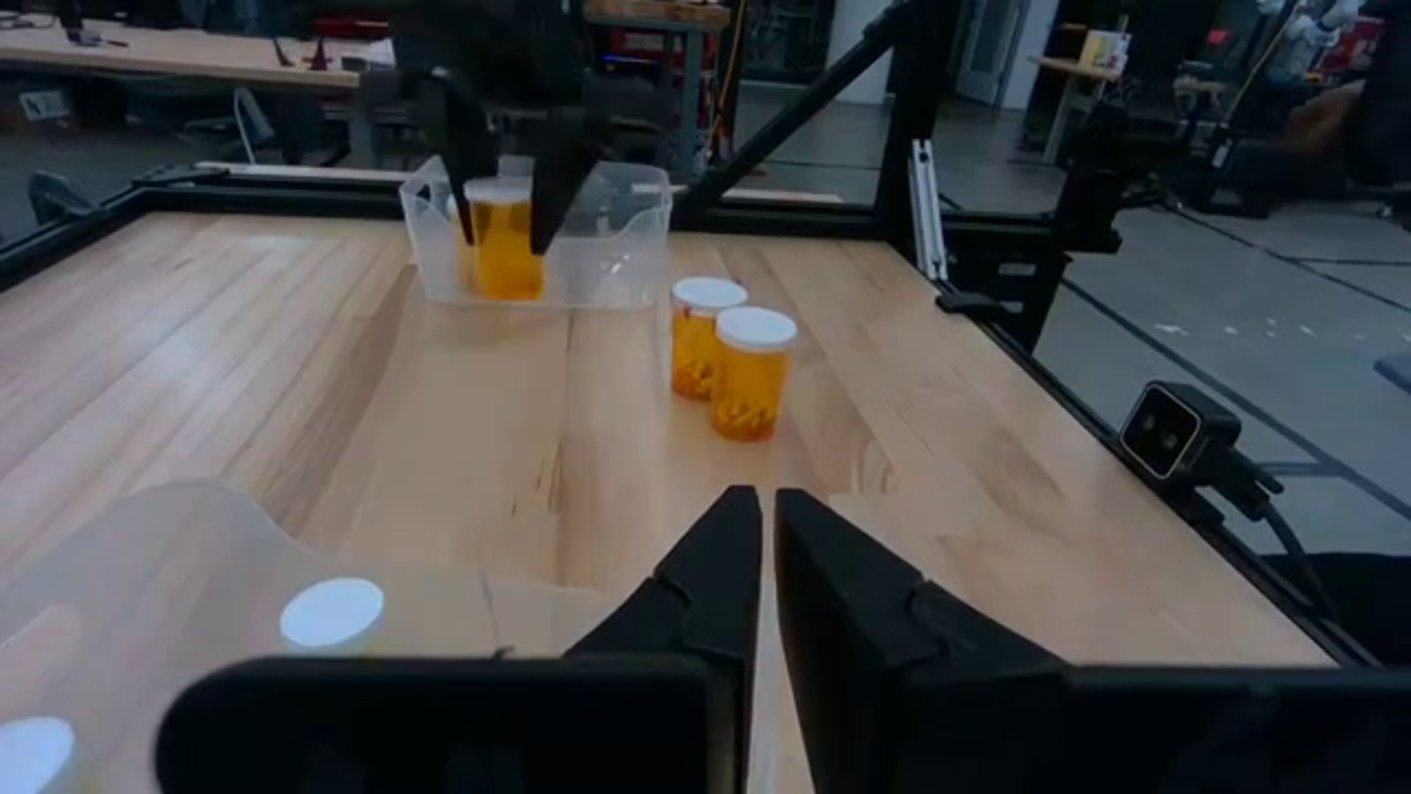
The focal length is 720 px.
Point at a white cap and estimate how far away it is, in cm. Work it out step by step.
Position in the image: (757, 329)
Edge pixels: (717, 329), (796, 329)
Apparent size = 796 - 717 = 79 px
True size ≈ 4.5 cm
Distance = focal length · true size / apparent size = 720 · 4.5 / 79 = 41.0 cm
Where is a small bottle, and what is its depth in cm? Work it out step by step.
Position in the image: (702, 296)
Edge pixels: (707, 398), (710, 279)
Apparent size = √((710 - 707)² + (398 - 279)²) = 119 px
True size ≈ 7.5 cm
Distance = focal length · true size / apparent size = 720 · 7.5 / 119 = 45.4 cm
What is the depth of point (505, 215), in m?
0.423
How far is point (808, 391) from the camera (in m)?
0.479
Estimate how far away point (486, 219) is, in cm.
42.3
